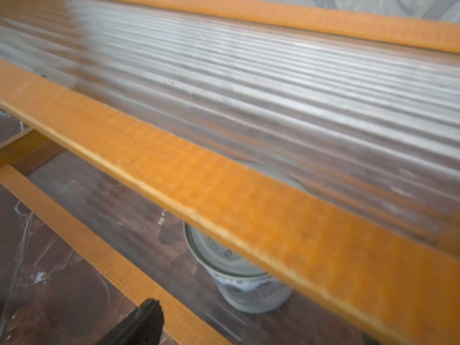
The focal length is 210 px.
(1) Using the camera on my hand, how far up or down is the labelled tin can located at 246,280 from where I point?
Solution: 3 mm up
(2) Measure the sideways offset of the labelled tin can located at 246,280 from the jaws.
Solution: 8 mm left
